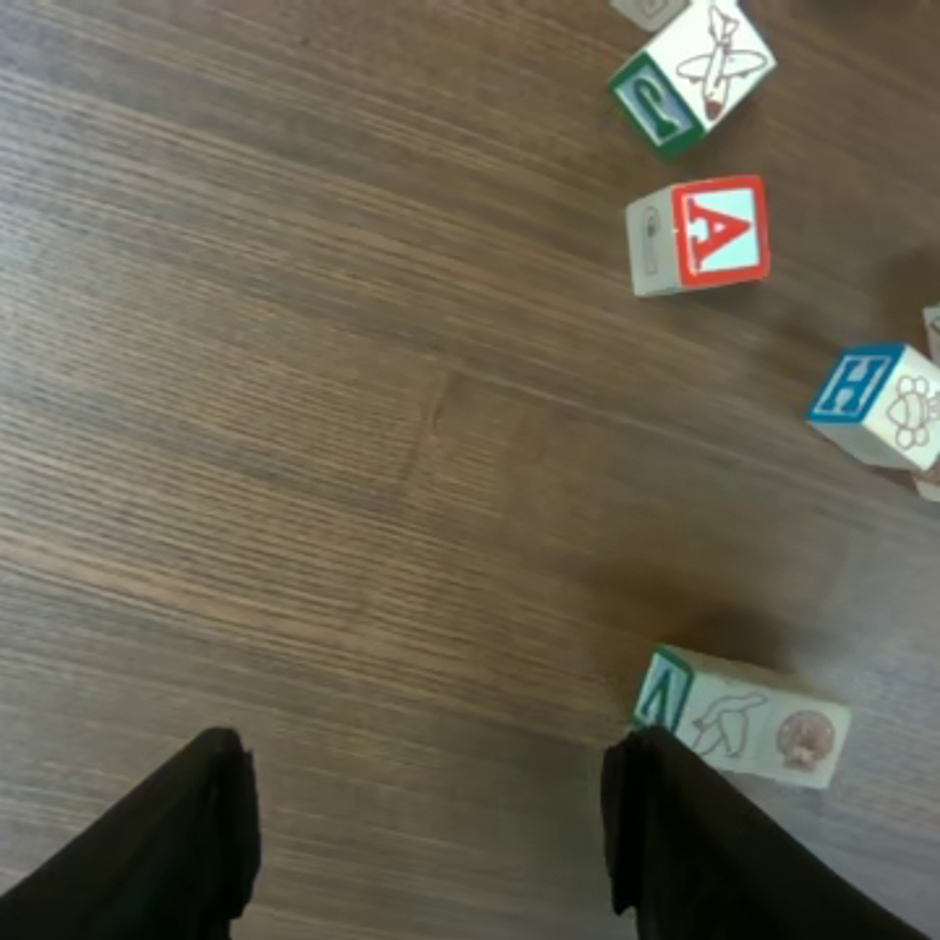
**Question:** Is the baseball cube at pixel (740, 714) closer to the image's left edge than to its right edge?
**Answer:** no

**Question:** If a waterline drawn on the image rose steadily from its bottom edge, which of the baseball cube at pixel (740, 714) or the cyan-faced cube at pixel (891, 403) would it reach last?
**Answer:** the cyan-faced cube

**Question:** From the camera's view, which side of the baseball cube at pixel (740, 714), left or right, is nearer to the gripper?
**Answer:** left

